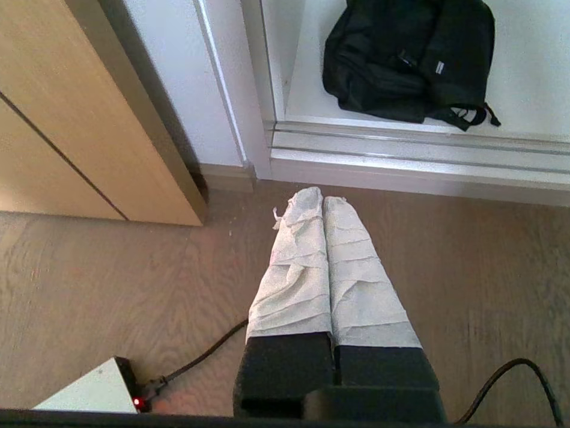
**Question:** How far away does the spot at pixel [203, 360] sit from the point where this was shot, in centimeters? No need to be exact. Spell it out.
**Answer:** sixty-eight centimetres

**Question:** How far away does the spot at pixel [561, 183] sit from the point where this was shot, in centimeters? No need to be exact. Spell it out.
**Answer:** seventy-two centimetres

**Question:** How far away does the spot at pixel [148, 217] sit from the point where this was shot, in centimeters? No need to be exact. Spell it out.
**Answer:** seventy-five centimetres

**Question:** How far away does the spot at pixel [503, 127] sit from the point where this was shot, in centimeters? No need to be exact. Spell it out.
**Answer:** seventy-six centimetres

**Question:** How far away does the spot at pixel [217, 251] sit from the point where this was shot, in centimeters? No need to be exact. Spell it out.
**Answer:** seventy-seven centimetres

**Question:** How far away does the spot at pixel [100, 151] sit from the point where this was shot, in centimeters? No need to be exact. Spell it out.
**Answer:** fifty-four centimetres

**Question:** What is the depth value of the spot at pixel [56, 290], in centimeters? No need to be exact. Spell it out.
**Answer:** seventy-six centimetres

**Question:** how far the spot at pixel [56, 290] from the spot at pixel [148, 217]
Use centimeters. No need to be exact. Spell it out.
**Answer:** twenty-three centimetres

